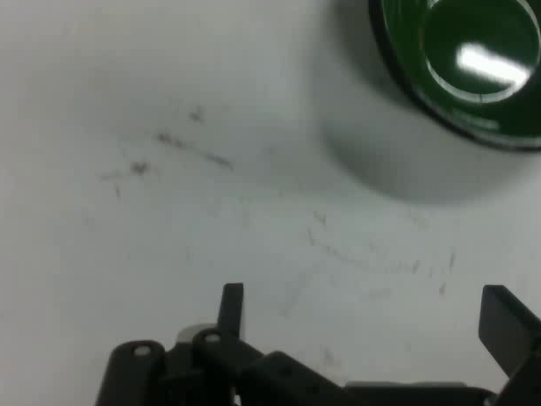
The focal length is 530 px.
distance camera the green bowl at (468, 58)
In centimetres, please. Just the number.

30.2

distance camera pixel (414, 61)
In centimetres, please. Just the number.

29.6

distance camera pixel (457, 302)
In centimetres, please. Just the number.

29.7

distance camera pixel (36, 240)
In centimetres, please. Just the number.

29.8

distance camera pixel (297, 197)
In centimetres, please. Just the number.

30.0

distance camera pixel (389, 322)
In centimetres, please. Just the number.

29.6

